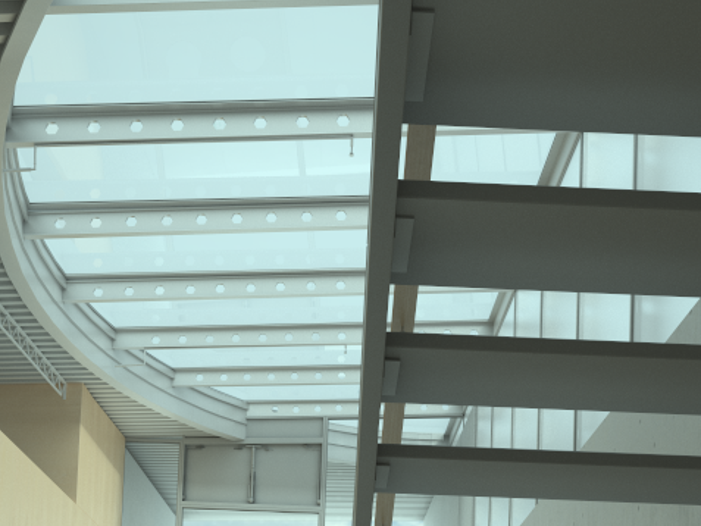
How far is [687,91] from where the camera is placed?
2.68m

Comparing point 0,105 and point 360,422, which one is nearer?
point 360,422

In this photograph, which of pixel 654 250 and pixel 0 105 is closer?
pixel 654 250

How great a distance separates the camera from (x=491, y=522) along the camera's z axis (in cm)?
1366

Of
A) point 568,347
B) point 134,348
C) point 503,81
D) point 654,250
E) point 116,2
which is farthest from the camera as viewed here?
point 134,348

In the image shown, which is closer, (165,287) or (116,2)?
(116,2)

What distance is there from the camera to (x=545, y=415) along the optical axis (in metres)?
10.4

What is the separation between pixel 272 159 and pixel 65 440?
5.50 m

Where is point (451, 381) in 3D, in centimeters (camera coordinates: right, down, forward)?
(27, 30, 342)

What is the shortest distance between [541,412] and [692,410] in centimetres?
719

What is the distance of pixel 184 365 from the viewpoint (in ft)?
52.7

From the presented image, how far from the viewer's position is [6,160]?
10.0 metres

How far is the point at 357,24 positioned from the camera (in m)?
8.91

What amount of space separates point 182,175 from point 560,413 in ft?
12.0

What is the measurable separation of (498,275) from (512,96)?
1.81 ft

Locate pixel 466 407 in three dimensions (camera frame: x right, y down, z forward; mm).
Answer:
(1596, 1910, 17465)

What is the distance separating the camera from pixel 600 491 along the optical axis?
3880 mm

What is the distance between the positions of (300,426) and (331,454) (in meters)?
0.59

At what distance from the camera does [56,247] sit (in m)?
12.3

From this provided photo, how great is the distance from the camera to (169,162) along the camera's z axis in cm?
1068

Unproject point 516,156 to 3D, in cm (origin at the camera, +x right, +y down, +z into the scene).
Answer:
(133, -80, 1079)

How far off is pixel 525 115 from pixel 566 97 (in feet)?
0.34

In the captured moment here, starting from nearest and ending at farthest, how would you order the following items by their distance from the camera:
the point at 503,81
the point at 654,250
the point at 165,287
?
the point at 503,81 < the point at 654,250 < the point at 165,287
